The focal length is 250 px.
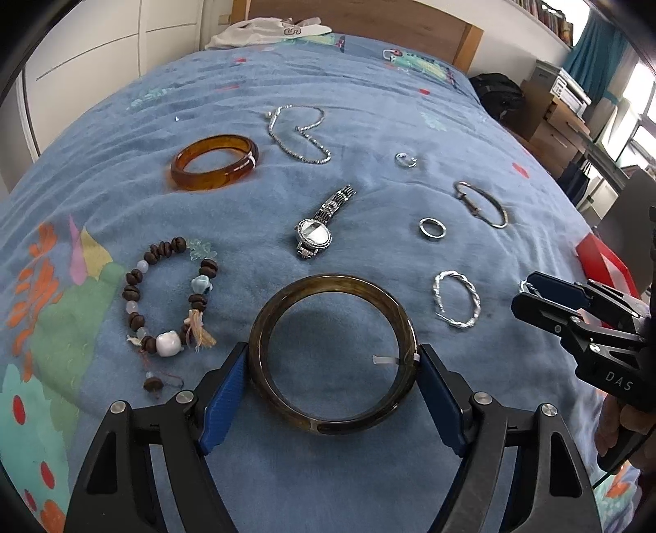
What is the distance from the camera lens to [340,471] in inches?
3.59

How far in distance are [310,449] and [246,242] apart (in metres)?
0.12

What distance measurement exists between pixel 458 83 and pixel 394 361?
54.13 inches

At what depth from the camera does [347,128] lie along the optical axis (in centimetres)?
24.9

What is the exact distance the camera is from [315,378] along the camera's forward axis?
0.377 feet

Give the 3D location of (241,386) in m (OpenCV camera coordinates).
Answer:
(-0.039, 0.045, 0.095)

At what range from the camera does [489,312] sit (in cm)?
14.8

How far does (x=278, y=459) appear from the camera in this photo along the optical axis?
90 mm

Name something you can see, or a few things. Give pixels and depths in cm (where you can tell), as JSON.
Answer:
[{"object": "dark bangle", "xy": [332, 357]}, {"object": "blue bedspread", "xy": [369, 103], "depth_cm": 33.2}]

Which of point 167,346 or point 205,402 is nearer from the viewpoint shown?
point 205,402

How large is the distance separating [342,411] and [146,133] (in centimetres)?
33.5

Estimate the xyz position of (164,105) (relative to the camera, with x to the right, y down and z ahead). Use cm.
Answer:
(-25.4, -26.2, 24.6)

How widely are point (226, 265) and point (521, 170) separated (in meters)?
0.54

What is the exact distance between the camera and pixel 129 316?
10.4 centimetres

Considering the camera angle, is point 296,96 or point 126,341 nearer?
point 126,341

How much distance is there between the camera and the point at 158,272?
124 mm

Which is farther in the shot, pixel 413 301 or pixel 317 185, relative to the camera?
pixel 317 185

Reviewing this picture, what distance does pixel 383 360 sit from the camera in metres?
0.12
